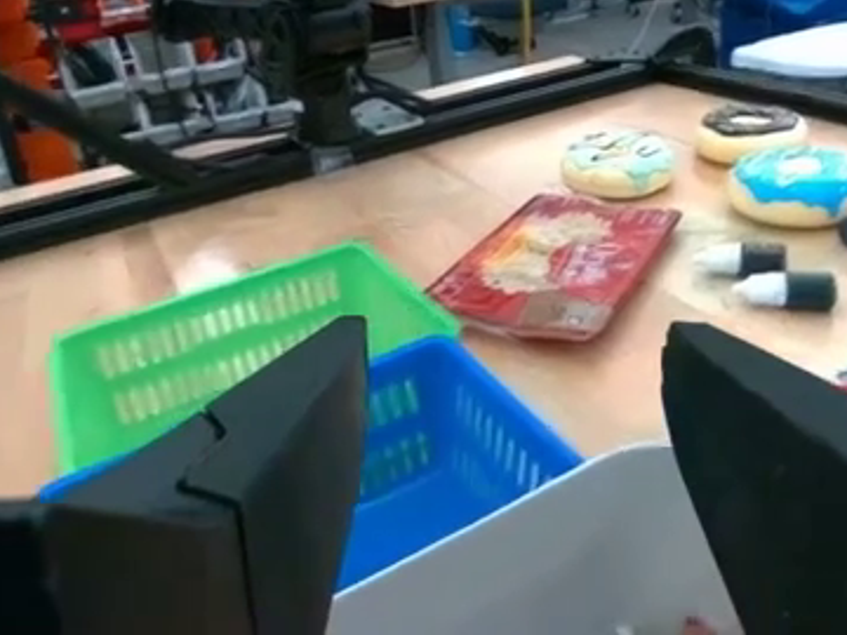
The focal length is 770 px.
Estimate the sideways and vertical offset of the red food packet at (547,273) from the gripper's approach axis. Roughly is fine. 5 centimeters right, 13 centimeters down
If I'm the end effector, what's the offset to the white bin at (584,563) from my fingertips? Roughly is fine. 3 centimeters right, 10 centimeters down, 6 centimeters forward
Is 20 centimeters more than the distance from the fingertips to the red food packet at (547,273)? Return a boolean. false
